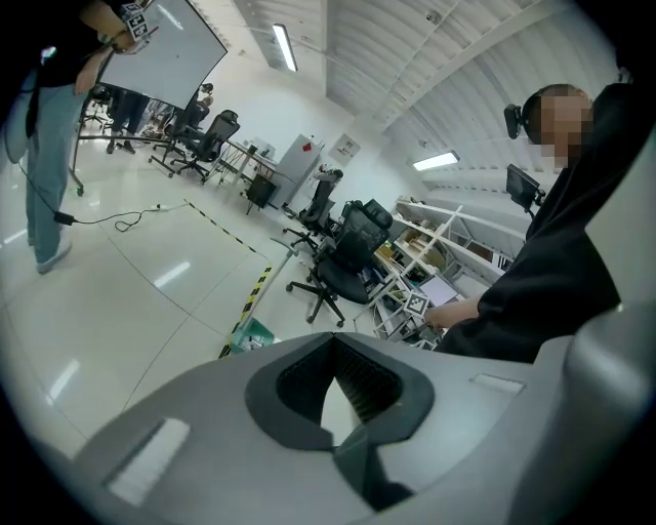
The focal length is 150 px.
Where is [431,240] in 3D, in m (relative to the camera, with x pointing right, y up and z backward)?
(1.566, 0.299, -2.157)

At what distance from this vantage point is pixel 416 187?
3.49 meters

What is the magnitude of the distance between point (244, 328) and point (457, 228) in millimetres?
3024

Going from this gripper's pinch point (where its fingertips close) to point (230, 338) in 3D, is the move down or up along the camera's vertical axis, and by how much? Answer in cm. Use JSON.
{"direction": "down", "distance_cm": 40.3}

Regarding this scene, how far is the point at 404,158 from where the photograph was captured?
3212 millimetres

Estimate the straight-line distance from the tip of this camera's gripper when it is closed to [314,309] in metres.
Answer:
1.44

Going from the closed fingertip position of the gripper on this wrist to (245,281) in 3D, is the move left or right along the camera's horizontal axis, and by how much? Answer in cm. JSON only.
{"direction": "left", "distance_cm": 69.8}

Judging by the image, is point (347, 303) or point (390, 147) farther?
point (390, 147)

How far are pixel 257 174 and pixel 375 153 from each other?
2.64 m

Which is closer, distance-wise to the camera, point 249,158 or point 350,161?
point 249,158

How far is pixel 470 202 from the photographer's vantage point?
7.329ft

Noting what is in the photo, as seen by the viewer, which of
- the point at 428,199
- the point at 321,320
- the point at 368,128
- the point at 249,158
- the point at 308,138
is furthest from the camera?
the point at 428,199

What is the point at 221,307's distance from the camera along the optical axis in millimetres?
857

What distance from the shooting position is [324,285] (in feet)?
5.83

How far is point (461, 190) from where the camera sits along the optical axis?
261.3 centimetres

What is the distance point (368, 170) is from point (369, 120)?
4.107ft

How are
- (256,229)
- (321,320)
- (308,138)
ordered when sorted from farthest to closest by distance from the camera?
(308,138)
(256,229)
(321,320)

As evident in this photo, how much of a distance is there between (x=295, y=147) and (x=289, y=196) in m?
1.07

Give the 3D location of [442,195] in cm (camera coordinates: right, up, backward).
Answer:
(267.7, 154.1, -308.1)

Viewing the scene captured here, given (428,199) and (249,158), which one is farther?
(428,199)

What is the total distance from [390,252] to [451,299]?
1.19 metres

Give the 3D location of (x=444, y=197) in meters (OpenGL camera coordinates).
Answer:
(2.651, 1.451, -2.988)

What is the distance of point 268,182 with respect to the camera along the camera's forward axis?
2415mm

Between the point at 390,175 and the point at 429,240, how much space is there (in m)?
2.08

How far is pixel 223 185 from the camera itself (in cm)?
229.4

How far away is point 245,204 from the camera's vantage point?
7.524 ft

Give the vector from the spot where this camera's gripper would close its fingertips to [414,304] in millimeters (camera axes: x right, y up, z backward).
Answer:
(258, -87, -334)
